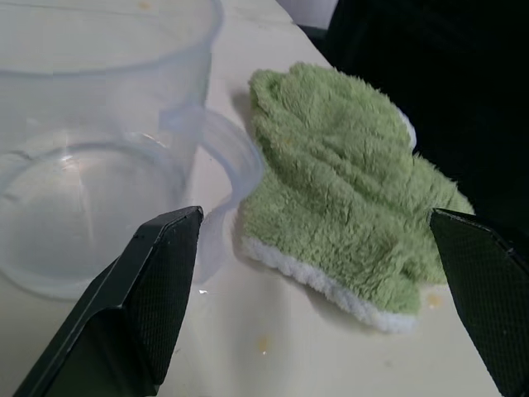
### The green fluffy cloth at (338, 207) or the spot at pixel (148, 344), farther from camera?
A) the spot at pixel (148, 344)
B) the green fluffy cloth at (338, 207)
B)

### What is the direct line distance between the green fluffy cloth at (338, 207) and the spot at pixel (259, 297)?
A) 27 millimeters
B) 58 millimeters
B)

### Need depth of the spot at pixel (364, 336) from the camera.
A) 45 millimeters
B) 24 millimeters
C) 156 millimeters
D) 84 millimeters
C)

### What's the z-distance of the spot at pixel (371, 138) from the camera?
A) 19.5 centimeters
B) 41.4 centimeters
A)

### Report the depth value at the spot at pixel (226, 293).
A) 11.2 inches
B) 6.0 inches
B)

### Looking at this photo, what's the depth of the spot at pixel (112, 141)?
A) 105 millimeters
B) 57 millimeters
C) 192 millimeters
C)

